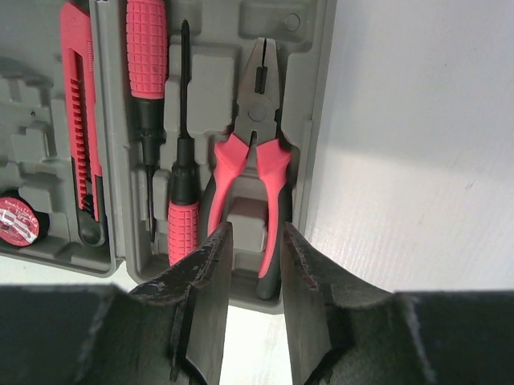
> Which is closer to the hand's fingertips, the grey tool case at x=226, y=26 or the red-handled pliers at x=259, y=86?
the red-handled pliers
